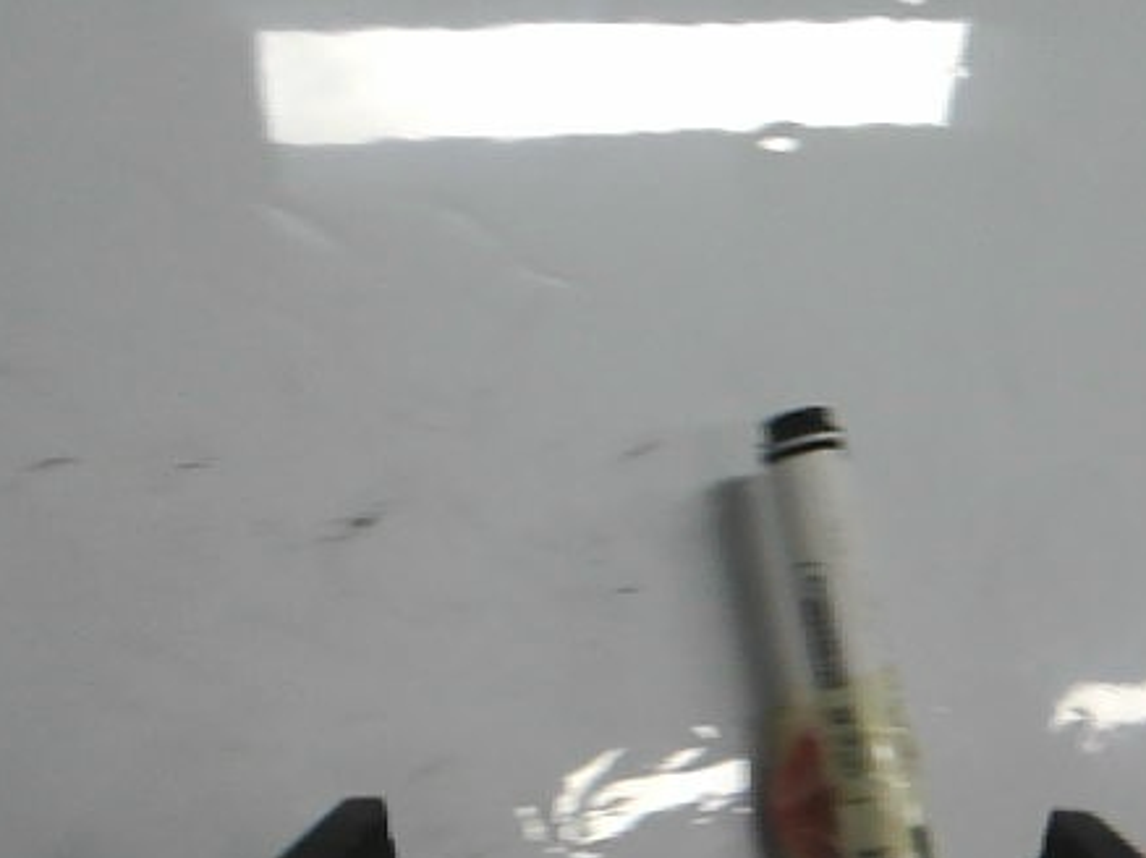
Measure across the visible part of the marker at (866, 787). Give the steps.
Real size ~ 1.5 cm
Endpoints: (836, 794), (913, 779)
Size in the image = sqrt((913 - 836)**2 + (794 - 779)**2) = 78 px
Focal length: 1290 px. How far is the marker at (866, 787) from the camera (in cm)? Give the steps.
Depth = focal length * real size / size in the image = 1290 * 1.5 / 78 = 24.8 cm
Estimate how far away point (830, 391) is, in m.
0.260
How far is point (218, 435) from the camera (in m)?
0.220
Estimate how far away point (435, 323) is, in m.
0.236
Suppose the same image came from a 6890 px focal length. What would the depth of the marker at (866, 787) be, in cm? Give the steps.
Depth = focal length * real size / size in the image = 6890 * 1.5 / 78 = 132.5 cm
